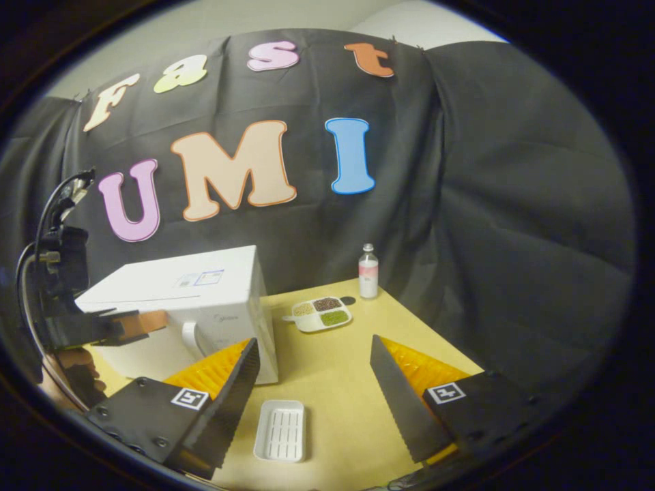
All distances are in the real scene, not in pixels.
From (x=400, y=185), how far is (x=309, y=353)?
0.651 metres

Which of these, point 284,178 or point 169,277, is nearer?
point 169,277

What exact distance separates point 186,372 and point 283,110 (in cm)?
72.9

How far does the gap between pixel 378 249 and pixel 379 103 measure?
61.4 cm

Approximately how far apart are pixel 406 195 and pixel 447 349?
582mm

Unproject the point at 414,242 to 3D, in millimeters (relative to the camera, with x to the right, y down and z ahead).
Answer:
(343, -15, 811)

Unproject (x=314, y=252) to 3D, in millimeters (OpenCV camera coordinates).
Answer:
(-43, 27, 714)

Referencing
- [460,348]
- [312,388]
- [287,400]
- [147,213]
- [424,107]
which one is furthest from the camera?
[460,348]

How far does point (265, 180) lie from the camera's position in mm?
601

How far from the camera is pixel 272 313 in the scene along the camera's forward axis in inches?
23.89

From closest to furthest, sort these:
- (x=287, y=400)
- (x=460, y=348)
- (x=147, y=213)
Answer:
1. (x=287, y=400)
2. (x=147, y=213)
3. (x=460, y=348)

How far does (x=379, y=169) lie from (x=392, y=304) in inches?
19.52

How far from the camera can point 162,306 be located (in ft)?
0.789

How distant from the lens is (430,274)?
83.0 cm

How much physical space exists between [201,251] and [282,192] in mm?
331

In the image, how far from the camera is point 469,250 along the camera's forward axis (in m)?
0.665

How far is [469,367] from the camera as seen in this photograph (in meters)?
0.315

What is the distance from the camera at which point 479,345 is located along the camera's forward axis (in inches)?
24.02

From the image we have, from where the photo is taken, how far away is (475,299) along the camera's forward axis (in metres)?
0.652

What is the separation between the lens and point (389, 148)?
0.671 meters

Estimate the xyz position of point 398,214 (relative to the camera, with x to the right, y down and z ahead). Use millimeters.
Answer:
(254, -126, 749)

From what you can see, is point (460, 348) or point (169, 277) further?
point (460, 348)

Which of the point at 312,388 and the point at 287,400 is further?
the point at 312,388
